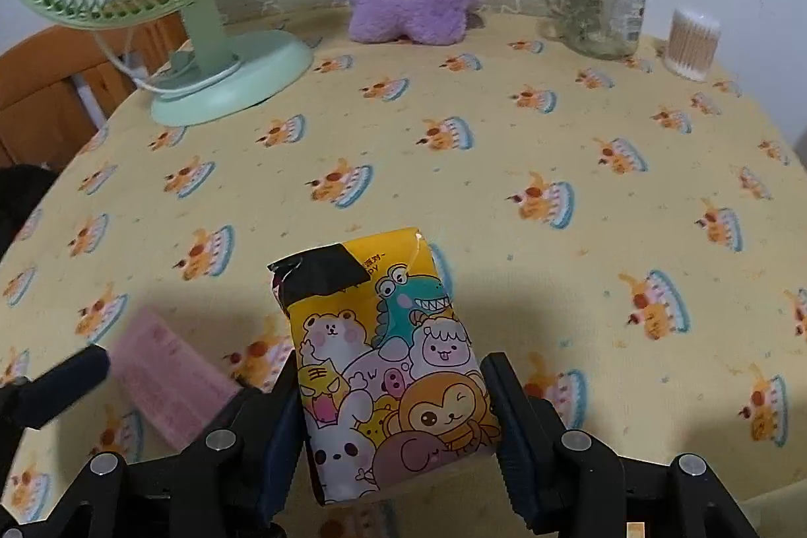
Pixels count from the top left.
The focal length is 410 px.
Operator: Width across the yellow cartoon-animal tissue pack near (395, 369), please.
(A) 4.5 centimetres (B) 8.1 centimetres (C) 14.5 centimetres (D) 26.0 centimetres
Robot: A
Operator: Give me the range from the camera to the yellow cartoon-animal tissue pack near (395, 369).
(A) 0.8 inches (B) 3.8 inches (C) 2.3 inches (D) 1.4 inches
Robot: B
